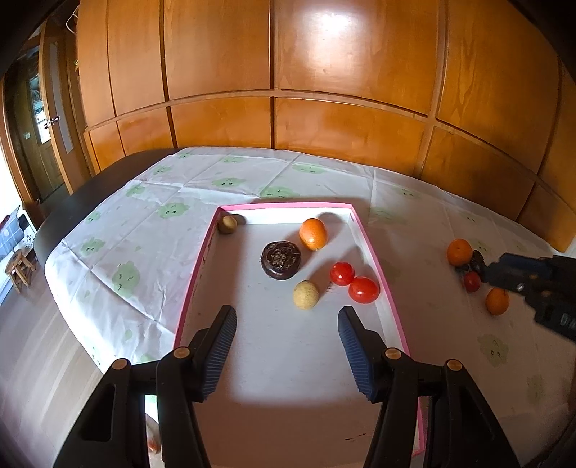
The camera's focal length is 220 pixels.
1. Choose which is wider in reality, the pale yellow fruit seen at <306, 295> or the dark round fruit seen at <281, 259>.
the dark round fruit
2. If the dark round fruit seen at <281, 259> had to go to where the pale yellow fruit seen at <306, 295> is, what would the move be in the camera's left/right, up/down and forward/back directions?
0.9 in right / 1.2 in down / 1.1 in back
